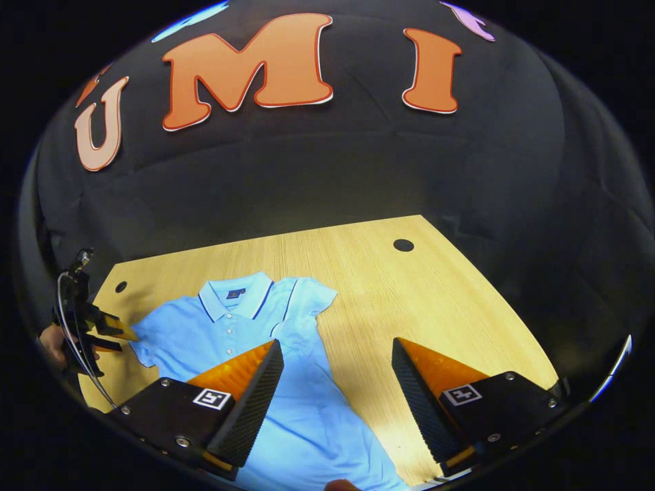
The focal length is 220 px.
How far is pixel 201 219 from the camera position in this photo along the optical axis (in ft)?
1.598

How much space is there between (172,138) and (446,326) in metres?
0.670

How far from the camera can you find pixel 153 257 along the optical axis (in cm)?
52.6

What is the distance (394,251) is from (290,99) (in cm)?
43.7

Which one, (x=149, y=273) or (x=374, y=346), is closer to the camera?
(x=374, y=346)

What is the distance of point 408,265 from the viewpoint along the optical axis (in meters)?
0.455

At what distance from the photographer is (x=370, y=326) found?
33.6cm

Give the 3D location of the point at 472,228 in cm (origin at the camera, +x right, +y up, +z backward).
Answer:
(46.9, 6.8, -59.6)

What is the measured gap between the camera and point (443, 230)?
66.0 cm

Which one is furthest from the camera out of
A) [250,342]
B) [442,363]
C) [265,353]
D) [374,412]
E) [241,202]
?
[241,202]

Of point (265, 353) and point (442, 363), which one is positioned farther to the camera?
point (265, 353)

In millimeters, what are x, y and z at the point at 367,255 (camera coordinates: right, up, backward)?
(91, -26, -495)

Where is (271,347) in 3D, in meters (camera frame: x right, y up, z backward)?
(-0.038, -0.077, -0.129)

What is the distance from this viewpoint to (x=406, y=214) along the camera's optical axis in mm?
613

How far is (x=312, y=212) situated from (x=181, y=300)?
15.33 inches

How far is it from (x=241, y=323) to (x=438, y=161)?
603mm

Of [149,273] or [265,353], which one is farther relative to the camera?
[149,273]

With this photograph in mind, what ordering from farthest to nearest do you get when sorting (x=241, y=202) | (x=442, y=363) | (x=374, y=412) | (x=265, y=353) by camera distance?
(x=241, y=202)
(x=374, y=412)
(x=265, y=353)
(x=442, y=363)

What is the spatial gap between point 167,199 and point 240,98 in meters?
0.317

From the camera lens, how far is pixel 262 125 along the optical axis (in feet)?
1.152

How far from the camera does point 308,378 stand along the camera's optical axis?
26.0cm

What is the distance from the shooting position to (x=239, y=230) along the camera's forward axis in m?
0.544

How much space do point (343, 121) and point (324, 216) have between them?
0.278 meters
